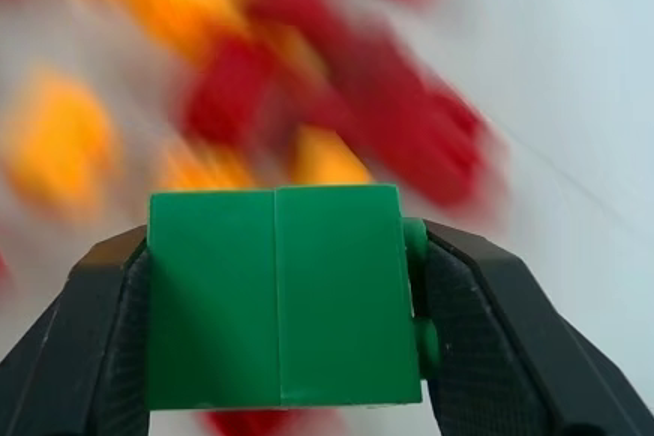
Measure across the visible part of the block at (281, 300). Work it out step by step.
True span ≈ 3.1 cm
Edge pixels: (277, 191), (285, 407)
Apparent span = √((285 − 277)² + (407 − 191)²) = 216 px
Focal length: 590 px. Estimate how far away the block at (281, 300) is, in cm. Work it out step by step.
Distance = focal length × true span ÷ apparent span = 590 × 3.1 ÷ 216 = 8.5 cm
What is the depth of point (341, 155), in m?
0.196
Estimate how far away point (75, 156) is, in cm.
17.0
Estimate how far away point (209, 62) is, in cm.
19.9
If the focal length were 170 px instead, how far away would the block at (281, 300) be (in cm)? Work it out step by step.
Distance = focal length × true span ÷ apparent span = 170 × 3.1 ÷ 216 = 2.4 cm
